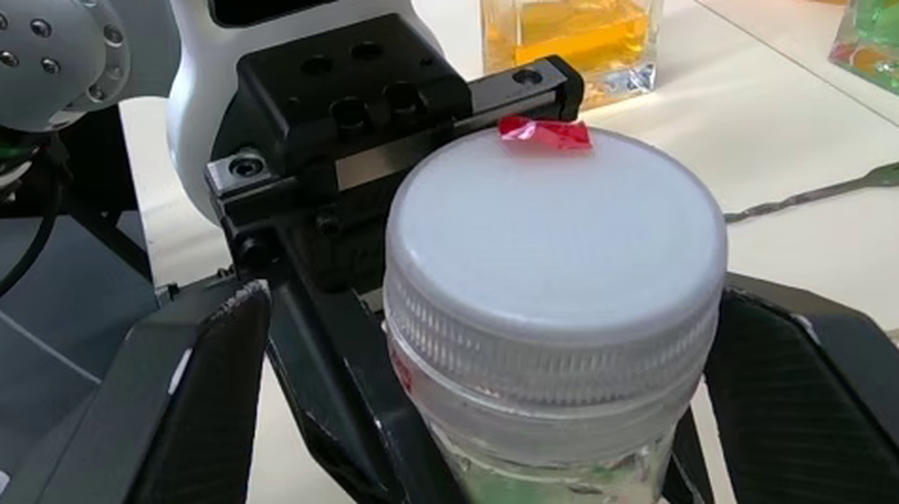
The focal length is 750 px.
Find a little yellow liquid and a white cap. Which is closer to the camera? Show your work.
Little yellow liquid: at (597, 31), depth ≈ 41.2 cm
White cap: at (554, 278), depth ≈ 7.8 cm
Depths: 7.8 < 41.2
Closer: white cap
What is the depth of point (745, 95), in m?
0.43
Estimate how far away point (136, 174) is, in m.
0.43
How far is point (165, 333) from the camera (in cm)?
7.8
